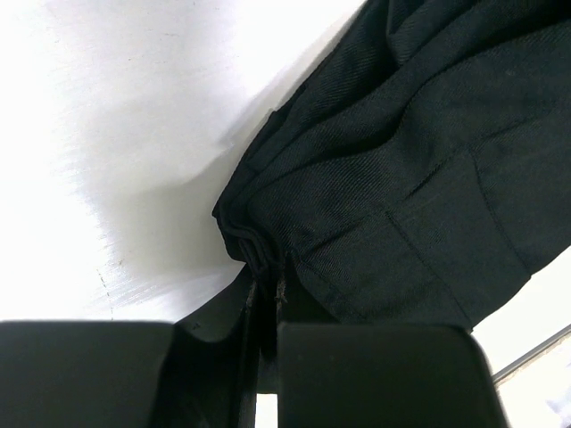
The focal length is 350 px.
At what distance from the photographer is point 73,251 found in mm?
116

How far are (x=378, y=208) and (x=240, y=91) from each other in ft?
0.247

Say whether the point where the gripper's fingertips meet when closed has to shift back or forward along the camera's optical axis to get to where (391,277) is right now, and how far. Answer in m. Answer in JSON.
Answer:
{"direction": "forward", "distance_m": 0.024}

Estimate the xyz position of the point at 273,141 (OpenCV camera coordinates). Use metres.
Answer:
(-0.004, -0.027, 0.125)

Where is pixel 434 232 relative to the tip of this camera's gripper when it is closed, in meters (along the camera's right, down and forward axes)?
(0.079, -0.009, 0.022)

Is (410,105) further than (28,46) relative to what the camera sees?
Yes

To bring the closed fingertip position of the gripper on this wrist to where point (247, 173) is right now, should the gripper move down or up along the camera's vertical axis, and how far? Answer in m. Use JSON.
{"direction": "up", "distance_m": 0.032}

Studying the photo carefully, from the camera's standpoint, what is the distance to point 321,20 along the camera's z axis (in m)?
0.112

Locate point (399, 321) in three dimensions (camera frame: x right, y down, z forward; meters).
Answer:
(0.062, 0.057, 0.190)

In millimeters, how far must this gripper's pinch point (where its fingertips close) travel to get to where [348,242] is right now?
34

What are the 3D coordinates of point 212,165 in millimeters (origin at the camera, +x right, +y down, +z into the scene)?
(-25, -18, 121)

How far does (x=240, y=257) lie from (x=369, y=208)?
0.057 m

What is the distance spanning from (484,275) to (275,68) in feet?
0.563

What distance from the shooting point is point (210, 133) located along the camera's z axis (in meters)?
0.115

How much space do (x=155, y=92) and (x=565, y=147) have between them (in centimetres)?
18.9

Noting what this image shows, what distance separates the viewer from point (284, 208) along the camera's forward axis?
134mm

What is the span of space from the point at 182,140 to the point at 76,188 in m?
0.035

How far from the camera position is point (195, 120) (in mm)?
111

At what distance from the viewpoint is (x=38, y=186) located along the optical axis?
0.335 ft

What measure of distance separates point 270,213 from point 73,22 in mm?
82

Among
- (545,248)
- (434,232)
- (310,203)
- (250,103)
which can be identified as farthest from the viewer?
(545,248)

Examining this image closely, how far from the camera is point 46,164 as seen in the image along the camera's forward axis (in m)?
0.100

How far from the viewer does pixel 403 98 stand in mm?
133

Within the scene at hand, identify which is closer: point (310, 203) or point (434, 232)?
point (310, 203)

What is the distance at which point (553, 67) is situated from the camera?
0.142 metres

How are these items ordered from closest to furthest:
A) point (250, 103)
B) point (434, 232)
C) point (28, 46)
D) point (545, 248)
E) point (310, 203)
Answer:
point (28, 46)
point (250, 103)
point (310, 203)
point (434, 232)
point (545, 248)

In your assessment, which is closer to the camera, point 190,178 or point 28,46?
point 28,46
